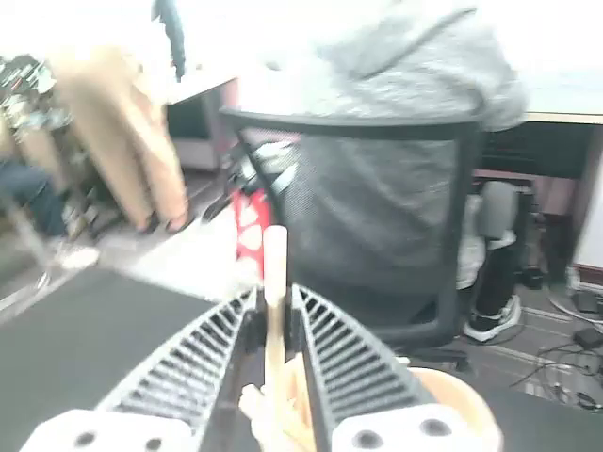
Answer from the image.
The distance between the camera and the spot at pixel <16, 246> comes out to 2253 millimeters.
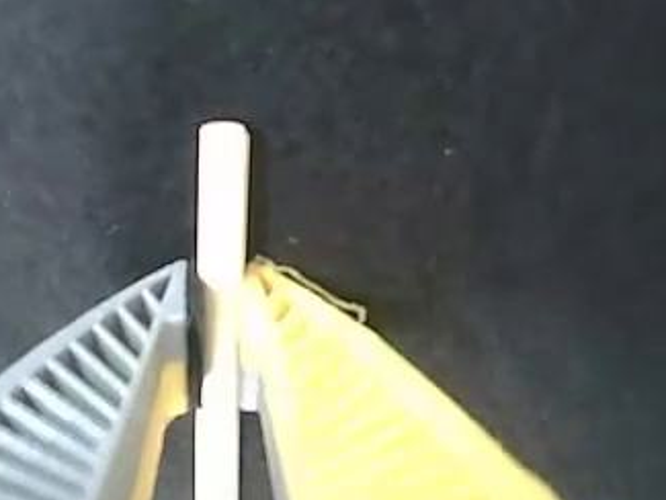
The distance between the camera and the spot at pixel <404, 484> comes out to 95 millimeters.
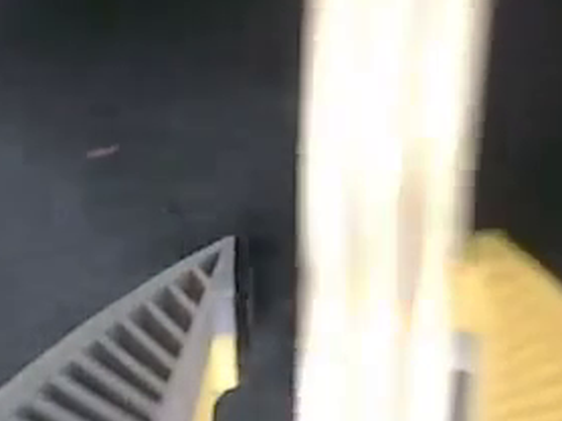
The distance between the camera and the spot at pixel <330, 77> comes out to 108 millimeters.
